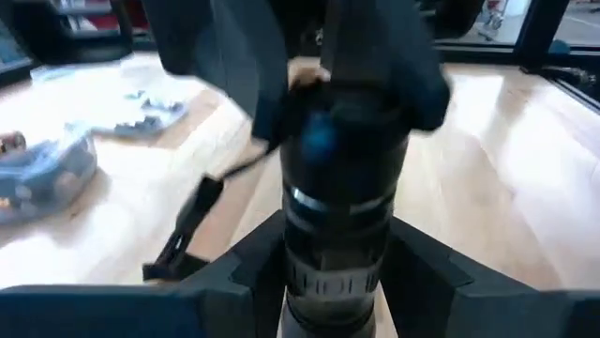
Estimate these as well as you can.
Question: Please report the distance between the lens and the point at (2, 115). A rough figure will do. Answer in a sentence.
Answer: The camera is 35 centimeters from the point at (2, 115).

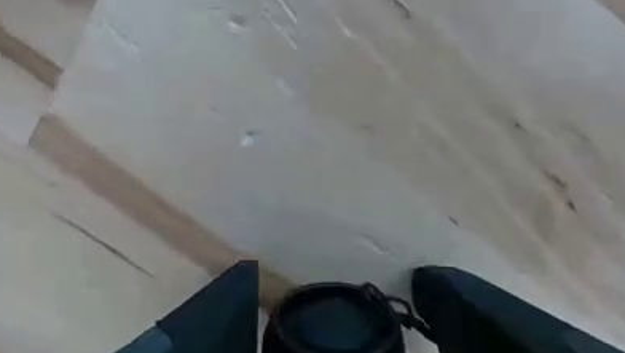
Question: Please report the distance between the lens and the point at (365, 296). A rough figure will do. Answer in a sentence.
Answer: The camera is 11 centimeters from the point at (365, 296).

